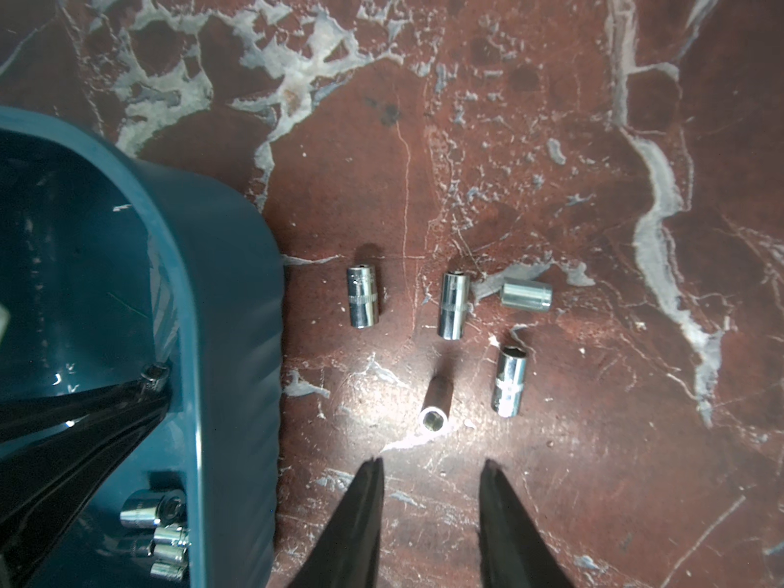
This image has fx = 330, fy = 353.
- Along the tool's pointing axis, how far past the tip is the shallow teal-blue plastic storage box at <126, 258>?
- 9.3 centimeters
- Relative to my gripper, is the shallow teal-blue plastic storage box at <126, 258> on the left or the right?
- Left
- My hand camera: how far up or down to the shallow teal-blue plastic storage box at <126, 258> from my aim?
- Up: 2.6 centimeters
